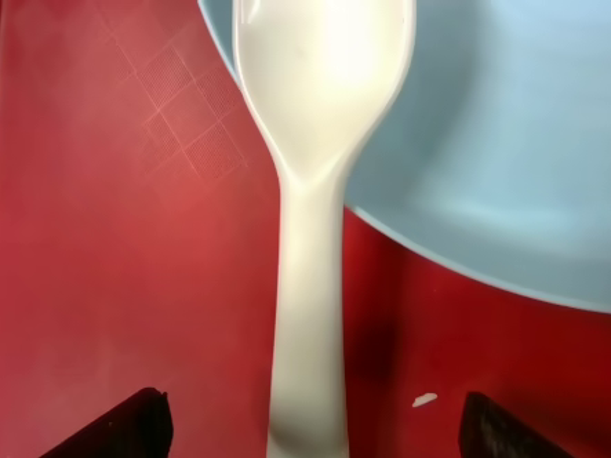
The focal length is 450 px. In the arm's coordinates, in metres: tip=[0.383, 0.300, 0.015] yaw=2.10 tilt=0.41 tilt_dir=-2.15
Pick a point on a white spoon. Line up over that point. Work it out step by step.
White spoon: pixel (315, 207)
Where the gripper would land: (309, 411)
Error right in the picture ≈ 0.002 m
Error up in the picture ≈ 0.043 m
Picture right, in the arm's axes = (cos(yaw), sin(yaw)) = (cos(2.10), sin(2.10)) = (-0.505, 0.863)
Picture up, in the arm's axes = (-sin(yaw), cos(yaw)) = (-0.863, -0.505)
Move = error right · picture right + error up · picture up = 0.002 · (-0.505, 0.863) + 0.043 · (-0.863, -0.505) = (-0.038, -0.020) m
Goal = tip + move = (0.383, 0.300) + (-0.038, -0.020) = (0.345, 0.280) m
Distance to move = √((-0.038)² + (-0.020)²) = 0.043 m
Lined up to begin with (within 0.02 m)? 0.043 ≥ 0.02, so no
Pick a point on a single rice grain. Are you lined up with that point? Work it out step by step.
Single rice grain: pixel (424, 400)
Where the gripper would land: (309, 411)
Error right in the picture ≈ 0.025 m
Error up in the picture ≈ -0.004 m
Picture right, in the arm's axes = (cos(yaw), sin(yaw)) = (cos(2.10), sin(2.10)) = (-0.505, 0.863)
Picture up, in the arm's axes = (-sin(yaw), cos(yaw)) = (-0.863, -0.505)
Move = error right · picture right + error up · picture up = 0.025 · (-0.505, 0.863) + (-0.004) · (-0.863, -0.505) = (-0.009, 0.024) m
Goal = tip + move = (0.383, 0.300) + (-0.009, 0.024) = (0.374, 0.324) m
Distance to move = √((-0.009)² + 0.024²) = 0.026 m
Lined up (within 0.02 m)? 0.026 ≥ 0.02, so no
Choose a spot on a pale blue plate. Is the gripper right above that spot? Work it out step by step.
Pale blue plate: pixel (563, 138)
Where the gripper would land: (309, 411)
Error right in the picture ≈ 0.054 m
Error up in the picture ≈ 0.059 m
Picture right, in the arm's axes = (cos(yaw), sin(yaw)) = (cos(2.10), sin(2.10)) = (-0.505, 0.863)
Picture up, in the arm's axes = (-sin(yaw), cos(yaw)) = (-0.863, -0.505)
Move = error right · picture right + error up · picture up = 0.054 · (-0.505, 0.863) + 0.059 · (-0.863, -0.505) = (-0.078, 0.017) m
Goal = tip + move = (0.383, 0.300) + (-0.078, 0.017) = (0.305, 0.317) m
Distance to move = √((-0.078)² + 0.017²) = 0.080 m
Lined up (within 0.02 m)? 0.080 ≥ 0.02, so no
